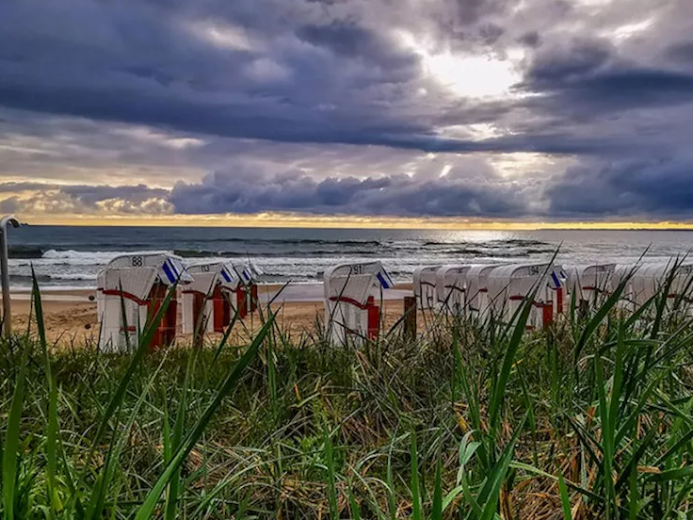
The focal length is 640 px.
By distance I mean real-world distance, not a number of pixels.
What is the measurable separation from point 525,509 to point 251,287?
2.08m

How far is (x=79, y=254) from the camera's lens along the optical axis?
41.3 metres

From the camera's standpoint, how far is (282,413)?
2.85 metres

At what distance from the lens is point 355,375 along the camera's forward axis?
318cm

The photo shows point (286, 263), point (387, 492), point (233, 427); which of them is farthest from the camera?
point (286, 263)

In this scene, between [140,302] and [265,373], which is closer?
[265,373]

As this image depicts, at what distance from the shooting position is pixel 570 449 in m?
1.86

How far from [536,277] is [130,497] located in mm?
10343

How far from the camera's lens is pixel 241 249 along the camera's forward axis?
4430 centimetres

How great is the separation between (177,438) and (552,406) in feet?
3.82

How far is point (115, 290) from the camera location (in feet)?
35.4

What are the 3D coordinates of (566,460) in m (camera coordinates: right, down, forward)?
(0.65, 0.59, 1.87)

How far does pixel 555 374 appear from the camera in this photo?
78.7 inches

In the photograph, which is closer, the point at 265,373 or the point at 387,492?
the point at 387,492

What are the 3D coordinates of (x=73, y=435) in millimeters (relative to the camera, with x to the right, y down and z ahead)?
(-930, 602, 2336)

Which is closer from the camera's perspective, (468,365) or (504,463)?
(504,463)

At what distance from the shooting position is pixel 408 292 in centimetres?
2356

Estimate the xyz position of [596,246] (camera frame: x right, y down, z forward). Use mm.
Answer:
(21715, -1154, 54086)

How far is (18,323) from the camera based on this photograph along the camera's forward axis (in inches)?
689

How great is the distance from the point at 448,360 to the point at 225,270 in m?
11.0

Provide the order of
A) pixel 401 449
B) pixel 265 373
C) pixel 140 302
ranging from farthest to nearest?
pixel 140 302 > pixel 265 373 > pixel 401 449

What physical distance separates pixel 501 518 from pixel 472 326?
231 cm

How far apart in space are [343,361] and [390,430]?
0.91 metres
